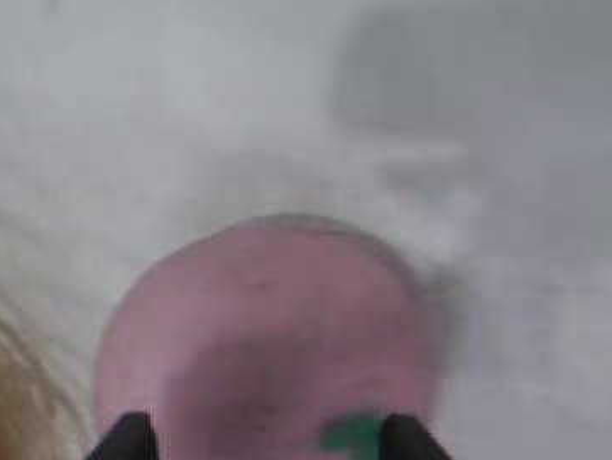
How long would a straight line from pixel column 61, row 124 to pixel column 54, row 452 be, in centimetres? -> roughly 7.8 centimetres
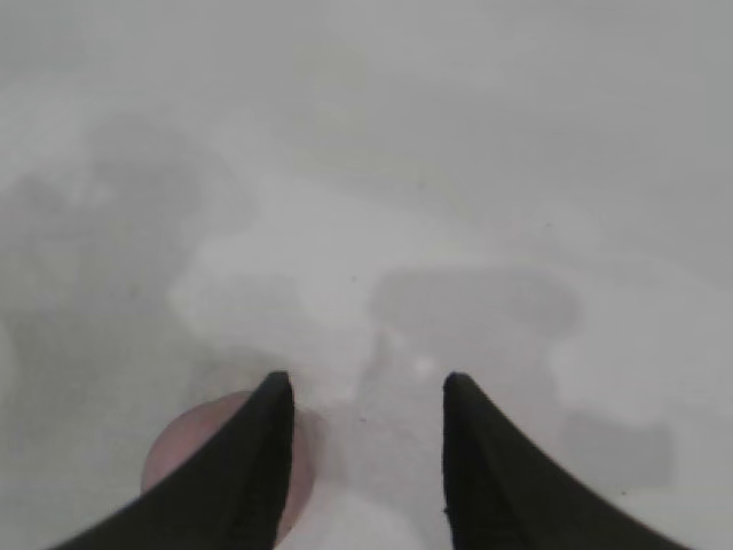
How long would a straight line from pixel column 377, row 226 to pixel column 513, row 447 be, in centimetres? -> roughly 18.1 centimetres
